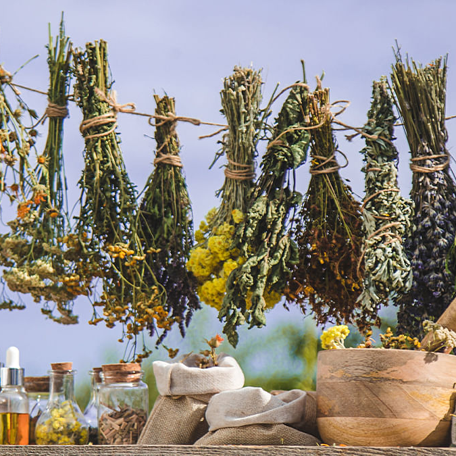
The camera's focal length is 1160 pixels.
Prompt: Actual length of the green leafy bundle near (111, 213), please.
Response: about 0.39 meters

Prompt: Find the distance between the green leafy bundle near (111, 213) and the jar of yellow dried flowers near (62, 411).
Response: about 0.29 meters

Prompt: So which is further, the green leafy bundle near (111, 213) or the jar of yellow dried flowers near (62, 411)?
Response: the green leafy bundle

